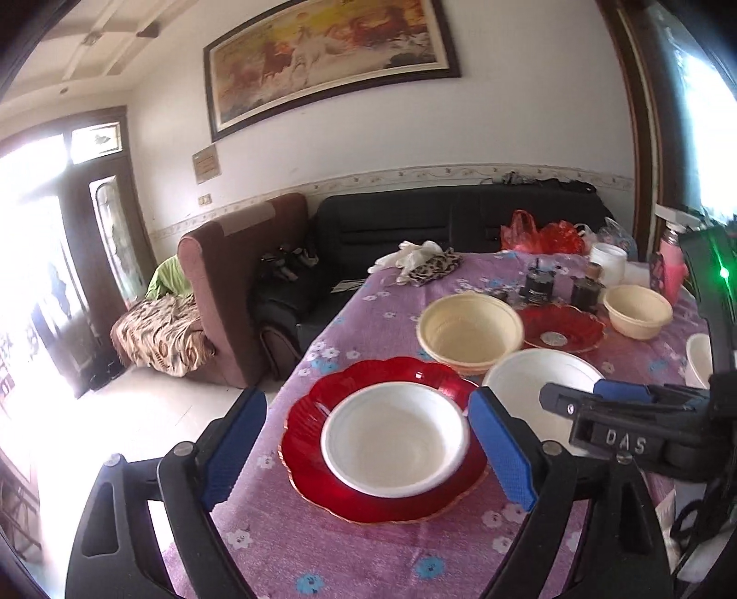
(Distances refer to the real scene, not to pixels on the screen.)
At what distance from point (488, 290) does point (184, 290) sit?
2.32m

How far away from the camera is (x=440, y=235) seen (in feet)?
4.86

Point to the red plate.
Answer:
[322, 466]

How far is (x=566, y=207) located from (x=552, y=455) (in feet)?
5.39

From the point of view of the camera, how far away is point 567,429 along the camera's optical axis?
0.23 meters

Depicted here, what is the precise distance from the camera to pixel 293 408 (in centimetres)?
27.8

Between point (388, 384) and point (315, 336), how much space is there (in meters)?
1.03

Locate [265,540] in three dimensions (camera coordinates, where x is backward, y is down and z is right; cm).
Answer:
(-17.8, 20.6, -9.2)

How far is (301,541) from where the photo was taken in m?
0.18

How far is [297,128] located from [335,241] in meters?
0.89

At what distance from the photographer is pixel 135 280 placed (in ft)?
7.45

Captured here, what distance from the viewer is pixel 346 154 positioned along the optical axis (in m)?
1.65

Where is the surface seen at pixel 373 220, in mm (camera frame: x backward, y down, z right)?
(-1573, -518, 31)

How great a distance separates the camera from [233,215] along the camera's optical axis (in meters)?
1.24

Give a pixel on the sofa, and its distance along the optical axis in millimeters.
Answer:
(414, 221), 1511 millimeters

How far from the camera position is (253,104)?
61.10 inches

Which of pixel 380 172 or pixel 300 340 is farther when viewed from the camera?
pixel 380 172

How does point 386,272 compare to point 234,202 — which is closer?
point 386,272

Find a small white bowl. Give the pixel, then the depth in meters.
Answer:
[395,442], 0.265 meters

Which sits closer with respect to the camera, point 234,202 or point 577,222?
point 577,222
